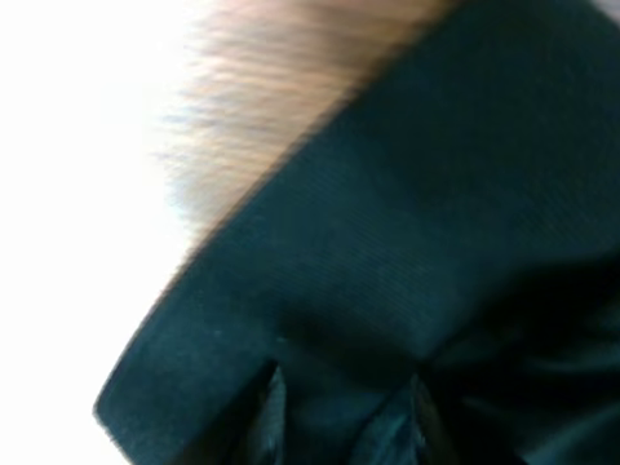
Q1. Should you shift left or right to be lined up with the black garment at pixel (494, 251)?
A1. right

